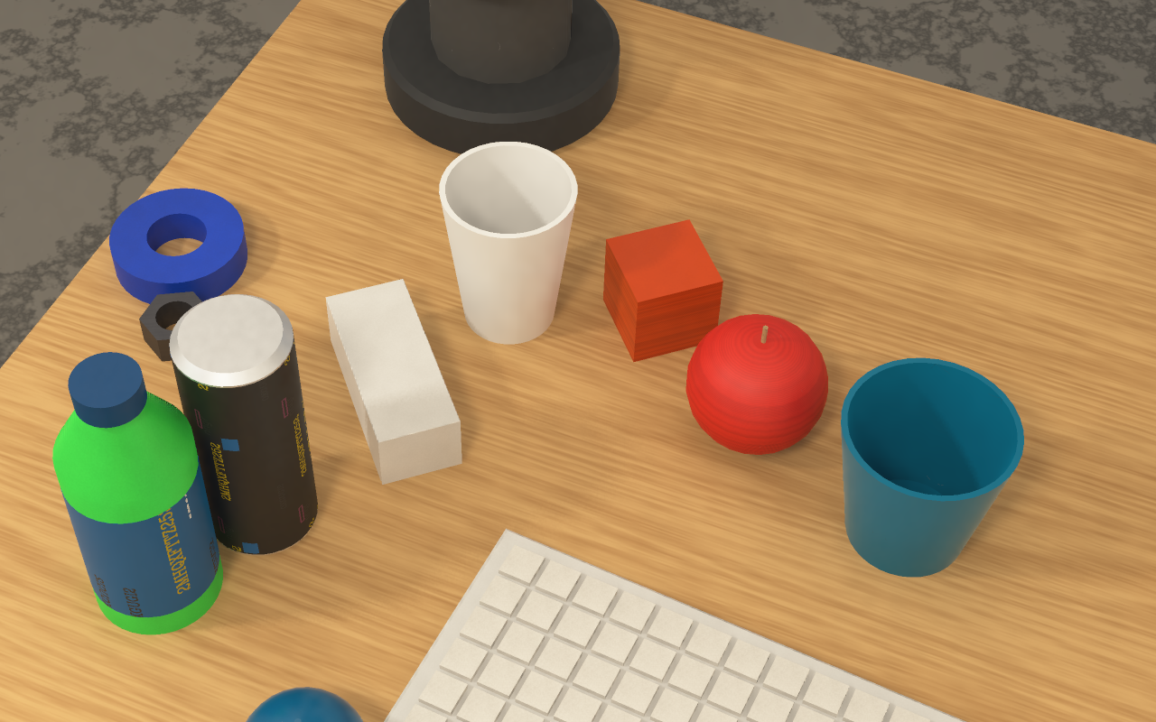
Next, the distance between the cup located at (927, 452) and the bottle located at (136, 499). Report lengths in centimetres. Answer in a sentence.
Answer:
The real-world distance between the cup located at (927, 452) and the bottle located at (136, 499) is approximately 37.7 centimeters.
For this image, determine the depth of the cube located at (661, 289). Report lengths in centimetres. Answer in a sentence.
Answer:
The image puts the cube located at (661, 289) at a depth of 93.1 centimeters.
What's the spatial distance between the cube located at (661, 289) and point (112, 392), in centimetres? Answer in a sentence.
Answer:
Measured point to point, the cube located at (661, 289) and point (112, 392) are 29.9 centimeters apart.
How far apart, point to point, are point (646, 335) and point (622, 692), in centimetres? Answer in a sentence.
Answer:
In the real scene, point (646, 335) and point (622, 692) are separated by 20.9 centimeters, point to point.
